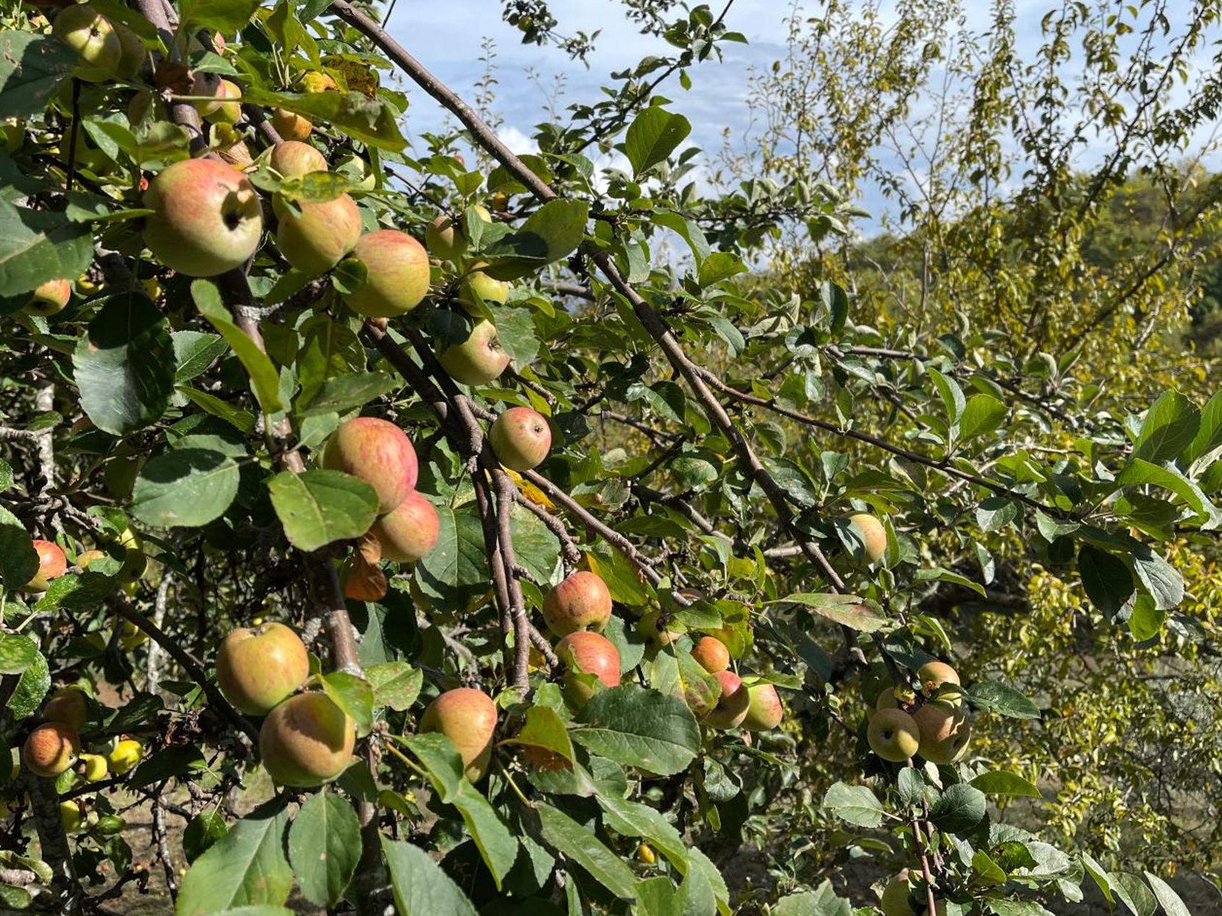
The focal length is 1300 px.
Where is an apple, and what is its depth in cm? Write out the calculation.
Position in the image: (203, 216)
Endpoints: (150, 184), (254, 249)
Apparent size = √((254 − 150)² + (249 − 184)²) = 123 px
True size ≈ 6.2 cm
Distance from the camera = focal length × true size / apparent size = 1300 × 6.2 / 123 = 65.5 cm
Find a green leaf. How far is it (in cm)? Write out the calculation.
Position in the image: (125, 364)
Endpoints: (118, 434), (133, 292)
Apparent size = √((133 − 118)² + (434 − 292)²) = 143 px
True size ≈ 7.9 cm
Distance from the camera = focal length × true size / apparent size = 1300 × 7.9 / 143 = 71.8 cm
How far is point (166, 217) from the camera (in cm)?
65.3
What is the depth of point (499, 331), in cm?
85.9
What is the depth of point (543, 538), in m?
0.888
